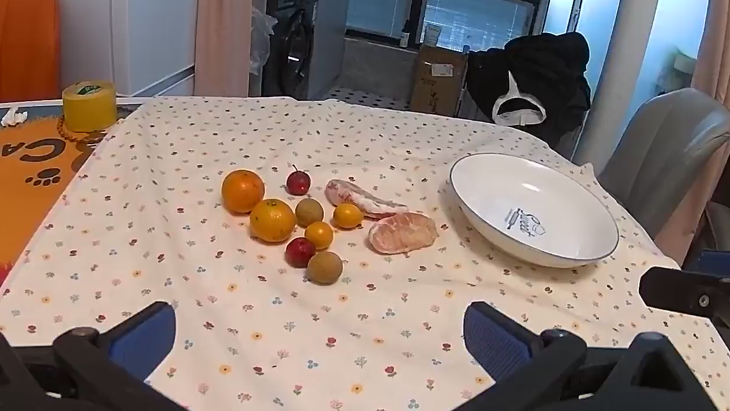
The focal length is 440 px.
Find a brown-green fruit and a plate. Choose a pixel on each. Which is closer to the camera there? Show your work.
Brown-green fruit: pixel (324, 269), depth ~ 34.5 cm
Plate: pixel (536, 213), depth ~ 47.7 cm
Compare the depths: 34.5 < 47.7
Answer: brown-green fruit
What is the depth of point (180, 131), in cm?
55.4
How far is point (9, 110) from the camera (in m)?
0.536
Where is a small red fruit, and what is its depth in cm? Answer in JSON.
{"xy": [301, 248], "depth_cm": 36.2}
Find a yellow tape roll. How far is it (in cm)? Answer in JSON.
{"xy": [89, 101], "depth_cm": 51.9}
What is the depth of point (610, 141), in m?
1.236
